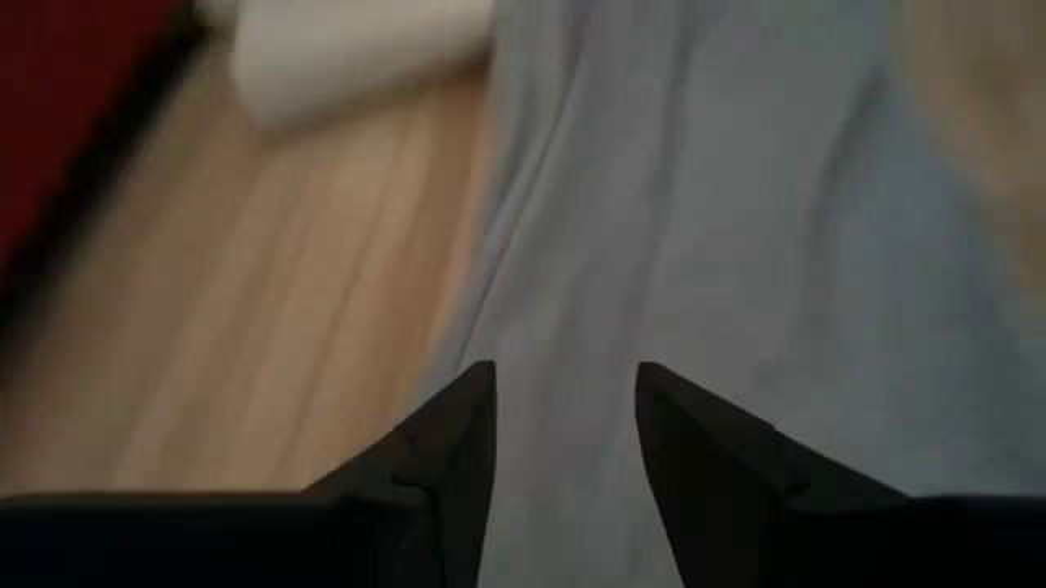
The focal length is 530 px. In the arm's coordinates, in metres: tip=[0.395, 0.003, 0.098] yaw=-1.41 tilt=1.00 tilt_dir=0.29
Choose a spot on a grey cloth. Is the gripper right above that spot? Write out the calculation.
Grey cloth: at (739, 237)
Spot straight below the gripper: (613, 516)
Error right in the picture ≈ 0.067 m
Error up in the picture ≈ 0.112 m
Picture right, in the arm's axes = (cos(yaw), sin(yaw)) = (cos(-1.41), sin(-1.41)) = (0.160, -0.987)
Picture up, in the arm's axes = (-sin(yaw), cos(yaw)) = (0.987, 0.160)
Move = error right × picture right + error up × picture up = 0.067 × (0.160, -0.987) + 0.112 × (0.987, 0.160) = (0.121, -0.048) m
New position = tip + move = (0.395, 0.003) + (0.121, -0.048) = (0.516, -0.045) m
Distance to move = √(0.121² + (-0.048)²) = 0.130 m
Lined up (within 0.02 m)? 0.130 ≥ 0.02, so no
